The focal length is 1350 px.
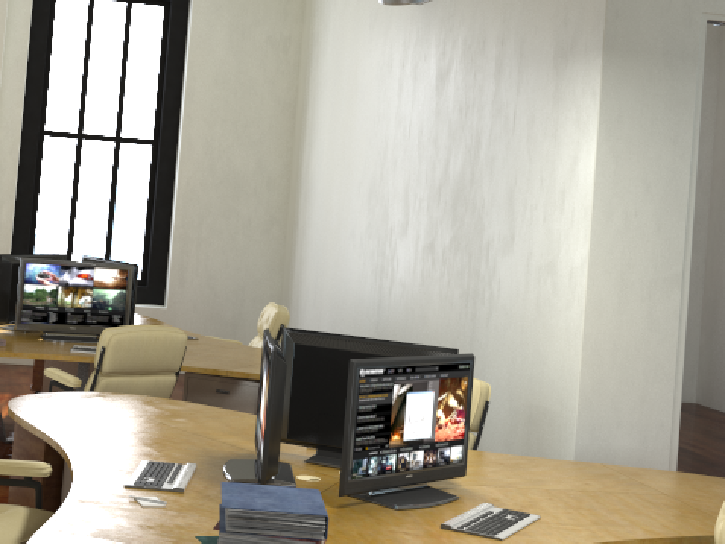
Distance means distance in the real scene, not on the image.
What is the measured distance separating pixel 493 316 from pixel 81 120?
6.50 m

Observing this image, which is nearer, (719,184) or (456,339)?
(456,339)

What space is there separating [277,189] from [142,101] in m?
8.21

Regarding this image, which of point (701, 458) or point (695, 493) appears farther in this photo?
point (701, 458)

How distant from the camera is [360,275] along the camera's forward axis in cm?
1111

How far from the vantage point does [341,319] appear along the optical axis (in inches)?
456

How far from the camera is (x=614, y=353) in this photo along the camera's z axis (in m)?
7.24

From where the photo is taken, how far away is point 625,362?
726 cm

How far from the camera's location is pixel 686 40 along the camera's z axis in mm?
7229

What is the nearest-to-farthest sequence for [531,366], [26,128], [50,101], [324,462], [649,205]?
[324,462], [649,205], [531,366], [26,128], [50,101]

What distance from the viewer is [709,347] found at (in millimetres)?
14983

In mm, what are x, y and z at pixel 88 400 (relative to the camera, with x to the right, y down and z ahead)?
(-1417, 663, 6947)

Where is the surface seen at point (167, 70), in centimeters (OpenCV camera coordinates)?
(-198, -205, 1351)

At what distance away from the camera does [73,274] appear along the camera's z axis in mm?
9330

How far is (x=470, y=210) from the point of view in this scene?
8816 millimetres

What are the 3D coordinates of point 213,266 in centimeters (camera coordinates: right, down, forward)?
(-151, -5, 1361)

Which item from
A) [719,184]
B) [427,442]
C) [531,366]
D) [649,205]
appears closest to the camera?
[427,442]

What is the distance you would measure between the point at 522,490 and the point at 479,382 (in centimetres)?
146

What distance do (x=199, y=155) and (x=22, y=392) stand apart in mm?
3245

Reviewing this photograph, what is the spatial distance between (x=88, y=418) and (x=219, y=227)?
7.26m

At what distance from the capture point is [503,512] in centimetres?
528

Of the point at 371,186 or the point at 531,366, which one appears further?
the point at 371,186

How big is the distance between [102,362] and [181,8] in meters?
6.42
